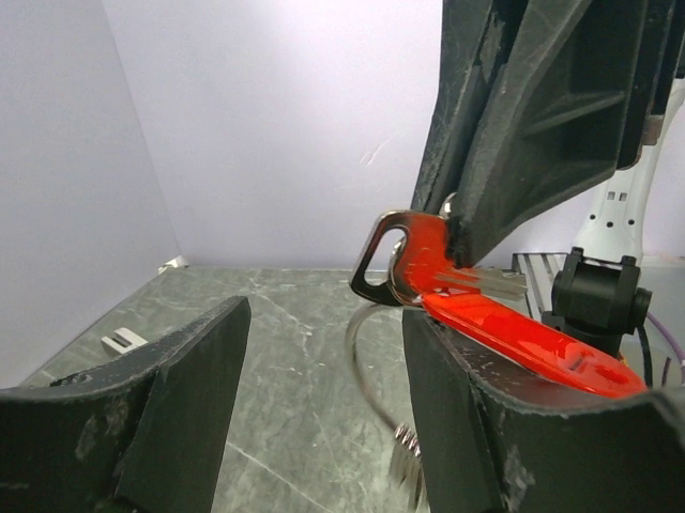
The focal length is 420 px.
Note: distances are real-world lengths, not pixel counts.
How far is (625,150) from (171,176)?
2.836ft

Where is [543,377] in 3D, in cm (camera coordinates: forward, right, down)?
(8.2, 4.0, 2.3)

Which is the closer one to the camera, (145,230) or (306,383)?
(306,383)

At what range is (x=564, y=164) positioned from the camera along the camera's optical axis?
0.13 metres

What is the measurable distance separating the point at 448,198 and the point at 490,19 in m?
0.05

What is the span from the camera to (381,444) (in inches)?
17.42

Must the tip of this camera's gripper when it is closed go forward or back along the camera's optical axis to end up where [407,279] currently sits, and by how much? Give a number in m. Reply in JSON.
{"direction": "back", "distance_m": 0.048}

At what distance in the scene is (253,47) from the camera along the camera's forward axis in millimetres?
707

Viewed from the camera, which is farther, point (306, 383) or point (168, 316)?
point (168, 316)

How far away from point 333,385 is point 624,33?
1.564 feet

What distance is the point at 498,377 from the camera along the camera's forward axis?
8.1 centimetres

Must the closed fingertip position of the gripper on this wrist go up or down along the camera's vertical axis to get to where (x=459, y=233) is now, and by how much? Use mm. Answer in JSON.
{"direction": "up", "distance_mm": 25}

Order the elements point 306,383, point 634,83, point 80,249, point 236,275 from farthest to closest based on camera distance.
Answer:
1. point 236,275
2. point 80,249
3. point 306,383
4. point 634,83

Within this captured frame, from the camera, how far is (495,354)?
94 mm

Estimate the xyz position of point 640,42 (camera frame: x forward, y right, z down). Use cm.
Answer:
(11.7, 8.4, -6.1)

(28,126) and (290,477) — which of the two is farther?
(28,126)

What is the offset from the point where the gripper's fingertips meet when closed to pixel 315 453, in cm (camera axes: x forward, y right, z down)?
(29.2, -2.9, 18.7)

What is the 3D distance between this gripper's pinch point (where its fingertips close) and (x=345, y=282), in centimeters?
60.6

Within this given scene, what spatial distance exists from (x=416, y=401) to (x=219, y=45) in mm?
756

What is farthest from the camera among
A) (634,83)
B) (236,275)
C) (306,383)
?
(236,275)

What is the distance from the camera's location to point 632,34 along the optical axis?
116mm

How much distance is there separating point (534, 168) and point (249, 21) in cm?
71.1

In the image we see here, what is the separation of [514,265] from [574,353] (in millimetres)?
718

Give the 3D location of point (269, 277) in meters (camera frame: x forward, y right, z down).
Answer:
(0.804, -0.138, 0.034)

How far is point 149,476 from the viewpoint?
0.257ft

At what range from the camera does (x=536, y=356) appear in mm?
91

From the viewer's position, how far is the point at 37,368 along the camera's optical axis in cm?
64.2
